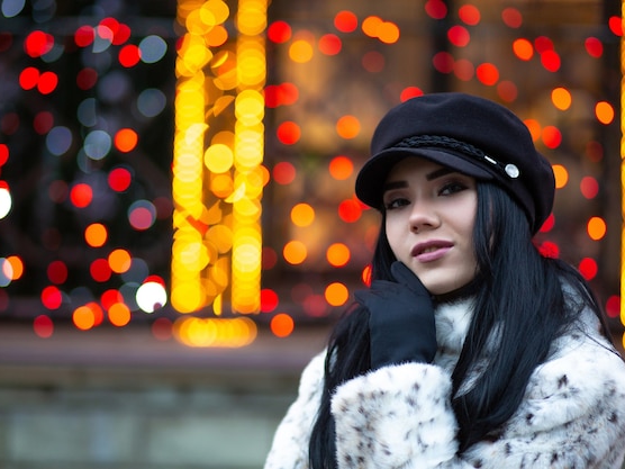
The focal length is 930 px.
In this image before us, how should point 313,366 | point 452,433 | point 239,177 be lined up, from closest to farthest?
point 452,433
point 313,366
point 239,177

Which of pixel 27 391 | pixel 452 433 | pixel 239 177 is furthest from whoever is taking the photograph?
pixel 239 177

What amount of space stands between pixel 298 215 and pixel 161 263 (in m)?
0.88

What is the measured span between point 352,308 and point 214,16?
341 centimetres

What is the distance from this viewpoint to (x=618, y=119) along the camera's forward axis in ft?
15.5

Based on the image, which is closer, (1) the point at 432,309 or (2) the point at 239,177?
(1) the point at 432,309

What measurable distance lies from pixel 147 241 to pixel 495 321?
4.09 meters

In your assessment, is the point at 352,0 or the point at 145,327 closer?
the point at 145,327

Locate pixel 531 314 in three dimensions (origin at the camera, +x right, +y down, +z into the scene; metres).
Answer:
(0.42, 0.15, 1.78)

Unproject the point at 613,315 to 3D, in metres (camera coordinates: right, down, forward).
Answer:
(1.50, 0.40, 4.64)

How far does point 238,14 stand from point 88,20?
893 mm

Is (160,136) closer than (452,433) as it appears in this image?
No

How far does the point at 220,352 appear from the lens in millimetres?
4230

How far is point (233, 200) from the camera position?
496cm

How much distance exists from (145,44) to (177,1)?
31 cm

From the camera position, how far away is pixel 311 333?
15.9 ft

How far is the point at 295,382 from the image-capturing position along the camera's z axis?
13.6 ft

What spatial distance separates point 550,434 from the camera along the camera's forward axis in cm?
165

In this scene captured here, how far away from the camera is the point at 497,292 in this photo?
1.82 m

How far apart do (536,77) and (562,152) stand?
19.7 inches

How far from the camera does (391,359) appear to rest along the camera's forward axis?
1.78m

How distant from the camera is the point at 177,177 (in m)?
5.20

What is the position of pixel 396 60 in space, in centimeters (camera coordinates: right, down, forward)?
(52, -109, 580)
